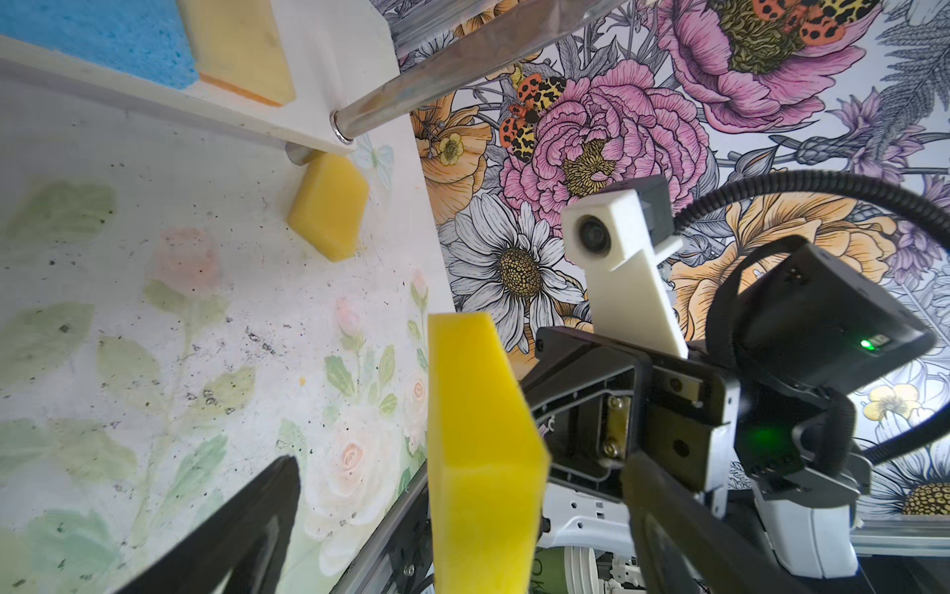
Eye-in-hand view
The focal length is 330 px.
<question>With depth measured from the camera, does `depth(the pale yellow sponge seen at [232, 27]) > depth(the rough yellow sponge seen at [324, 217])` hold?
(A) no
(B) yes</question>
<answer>A</answer>
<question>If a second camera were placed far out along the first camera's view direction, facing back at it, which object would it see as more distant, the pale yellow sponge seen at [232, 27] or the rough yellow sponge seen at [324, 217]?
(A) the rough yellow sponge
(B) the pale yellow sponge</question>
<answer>B</answer>
